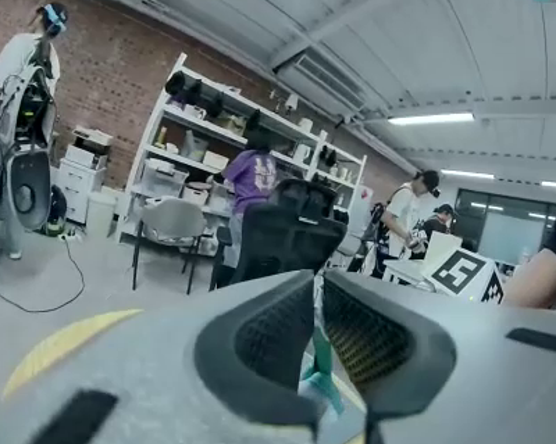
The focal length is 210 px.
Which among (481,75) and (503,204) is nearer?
(481,75)

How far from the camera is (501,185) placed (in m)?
3.360

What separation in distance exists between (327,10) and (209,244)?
273.9cm

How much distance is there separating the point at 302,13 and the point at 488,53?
2032mm

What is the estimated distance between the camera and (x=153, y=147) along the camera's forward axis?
1.943 m

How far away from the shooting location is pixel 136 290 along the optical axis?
1.568 metres

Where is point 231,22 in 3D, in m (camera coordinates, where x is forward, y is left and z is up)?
(2.026, 0.764, 2.581)

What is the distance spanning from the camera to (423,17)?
0.986m

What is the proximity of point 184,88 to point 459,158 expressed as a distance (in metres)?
5.240

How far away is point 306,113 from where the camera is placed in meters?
3.171

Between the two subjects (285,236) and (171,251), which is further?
(171,251)

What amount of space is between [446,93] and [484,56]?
0.886 metres

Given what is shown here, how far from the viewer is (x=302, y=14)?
1547 mm

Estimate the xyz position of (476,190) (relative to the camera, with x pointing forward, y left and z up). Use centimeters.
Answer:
(385.9, -492.9, 51.0)

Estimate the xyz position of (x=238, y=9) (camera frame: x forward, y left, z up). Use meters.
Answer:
(1.715, 0.614, 2.469)

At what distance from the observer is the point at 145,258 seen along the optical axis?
2.014 m

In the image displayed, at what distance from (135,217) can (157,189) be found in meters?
0.608

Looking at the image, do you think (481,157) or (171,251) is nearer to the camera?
(171,251)

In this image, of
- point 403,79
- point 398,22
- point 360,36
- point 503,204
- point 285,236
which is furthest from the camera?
point 503,204

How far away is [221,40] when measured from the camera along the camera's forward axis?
2133 mm

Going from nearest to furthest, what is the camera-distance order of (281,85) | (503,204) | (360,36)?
1. (360,36)
2. (281,85)
3. (503,204)

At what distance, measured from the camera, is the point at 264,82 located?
8.950ft

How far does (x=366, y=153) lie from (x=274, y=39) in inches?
116.75
